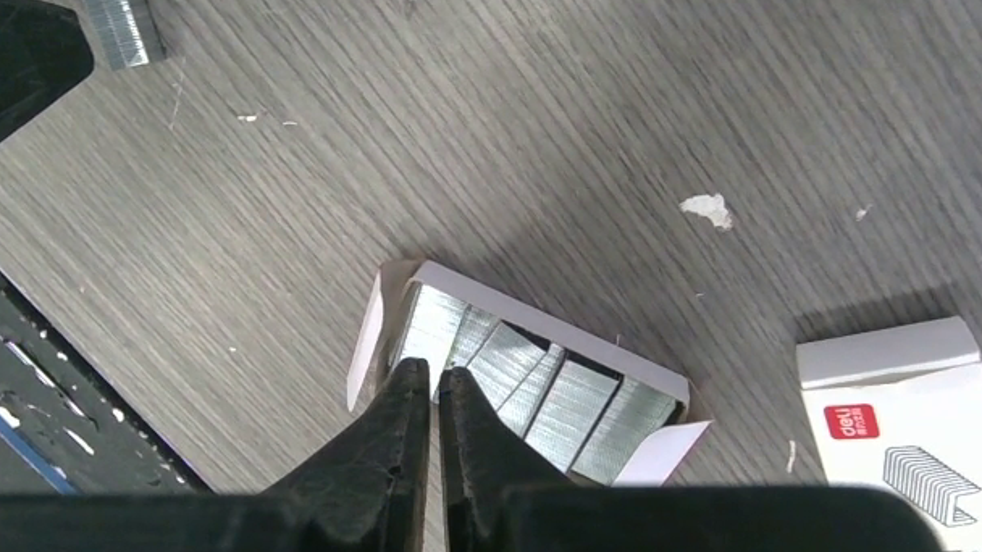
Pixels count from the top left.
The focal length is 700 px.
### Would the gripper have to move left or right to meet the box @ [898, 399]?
For alignment with the box @ [898, 399], the direction of travel is right.

